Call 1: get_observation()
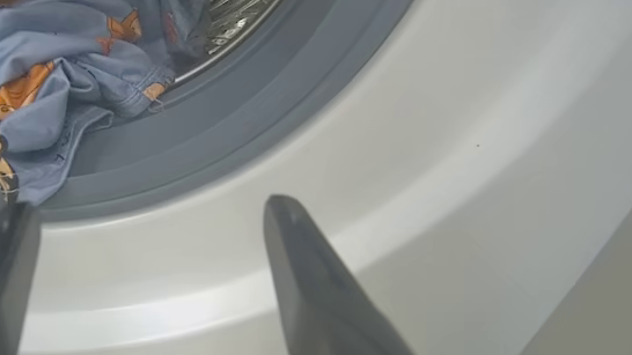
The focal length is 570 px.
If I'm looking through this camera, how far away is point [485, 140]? Around 248 millimetres.
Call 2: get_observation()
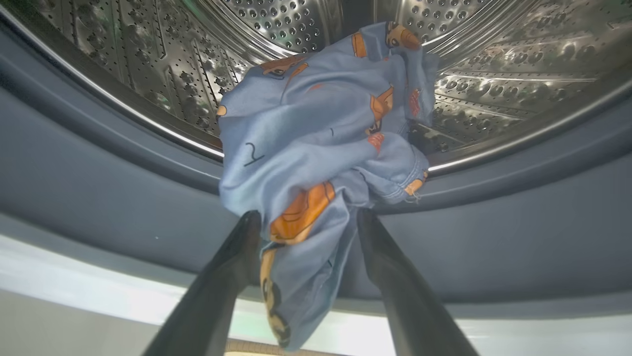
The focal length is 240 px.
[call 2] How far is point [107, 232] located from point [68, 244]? Around 14 millimetres.
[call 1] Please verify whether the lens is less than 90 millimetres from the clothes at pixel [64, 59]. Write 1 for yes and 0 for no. 0
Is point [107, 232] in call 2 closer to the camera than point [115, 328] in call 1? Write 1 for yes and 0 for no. 1
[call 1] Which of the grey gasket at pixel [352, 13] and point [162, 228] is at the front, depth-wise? The grey gasket at pixel [352, 13].
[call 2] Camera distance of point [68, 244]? Around 94 millimetres.
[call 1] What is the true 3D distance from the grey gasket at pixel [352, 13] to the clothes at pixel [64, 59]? Around 124 millimetres.
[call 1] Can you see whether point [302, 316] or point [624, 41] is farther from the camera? Point [624, 41].
